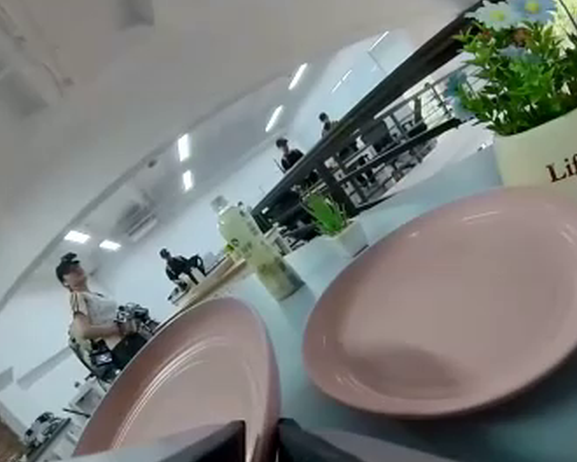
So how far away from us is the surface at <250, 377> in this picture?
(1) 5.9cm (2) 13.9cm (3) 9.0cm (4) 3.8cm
2
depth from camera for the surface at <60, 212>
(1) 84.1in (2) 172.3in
1
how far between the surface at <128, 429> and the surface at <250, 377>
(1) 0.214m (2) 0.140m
2
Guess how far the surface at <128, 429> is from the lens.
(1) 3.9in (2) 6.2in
2
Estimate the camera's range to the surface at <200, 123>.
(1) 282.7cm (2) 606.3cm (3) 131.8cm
1
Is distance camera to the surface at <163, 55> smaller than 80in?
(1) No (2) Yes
1
